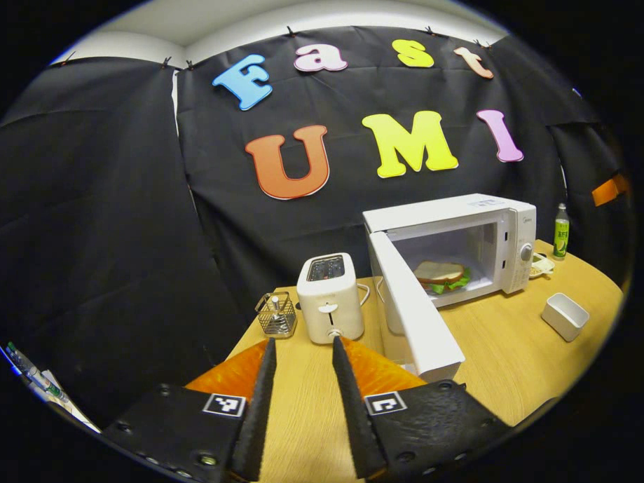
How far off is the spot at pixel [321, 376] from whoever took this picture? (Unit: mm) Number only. 336
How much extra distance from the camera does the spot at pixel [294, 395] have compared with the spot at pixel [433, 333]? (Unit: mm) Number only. 170
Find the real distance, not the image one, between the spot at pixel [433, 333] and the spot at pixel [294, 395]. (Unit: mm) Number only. 307
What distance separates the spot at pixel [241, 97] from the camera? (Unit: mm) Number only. 654
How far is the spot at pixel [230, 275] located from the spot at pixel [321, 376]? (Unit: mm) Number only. 592
